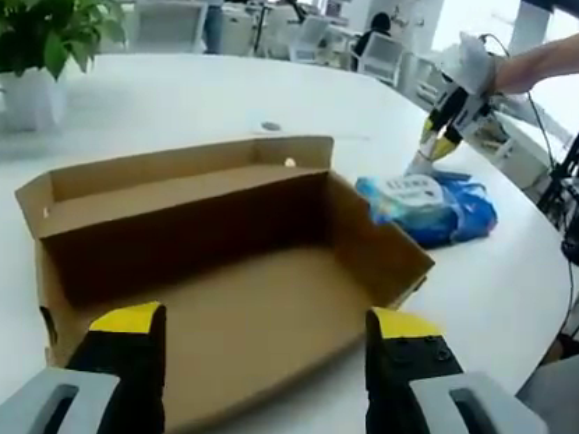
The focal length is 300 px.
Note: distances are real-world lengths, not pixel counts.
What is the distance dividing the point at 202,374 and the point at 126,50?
1.928 meters

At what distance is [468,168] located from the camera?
2.205 ft

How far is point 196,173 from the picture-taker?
1.234ft

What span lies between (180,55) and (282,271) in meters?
0.906

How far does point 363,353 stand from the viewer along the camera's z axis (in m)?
0.261

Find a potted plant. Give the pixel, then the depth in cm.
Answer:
[29,39], 24.9 cm

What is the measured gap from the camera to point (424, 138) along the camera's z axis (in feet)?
1.427

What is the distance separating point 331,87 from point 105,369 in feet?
3.164

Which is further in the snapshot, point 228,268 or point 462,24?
point 462,24

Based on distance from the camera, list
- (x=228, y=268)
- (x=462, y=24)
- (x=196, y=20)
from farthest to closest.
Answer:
(x=462, y=24) → (x=196, y=20) → (x=228, y=268)

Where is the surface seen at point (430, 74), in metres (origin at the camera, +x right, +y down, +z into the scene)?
(2.103, -1.973, 3.583)

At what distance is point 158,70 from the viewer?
2.320ft

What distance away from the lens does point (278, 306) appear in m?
0.277

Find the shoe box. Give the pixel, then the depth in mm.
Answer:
[225,268], 294 mm

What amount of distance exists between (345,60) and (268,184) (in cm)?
354.4

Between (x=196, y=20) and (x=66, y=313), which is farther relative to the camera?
(x=196, y=20)

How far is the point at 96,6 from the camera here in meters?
0.344

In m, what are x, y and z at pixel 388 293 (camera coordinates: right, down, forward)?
(0.103, 0.080, 0.288)

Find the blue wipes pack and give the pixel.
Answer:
(427,205)

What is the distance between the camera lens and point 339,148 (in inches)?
22.06
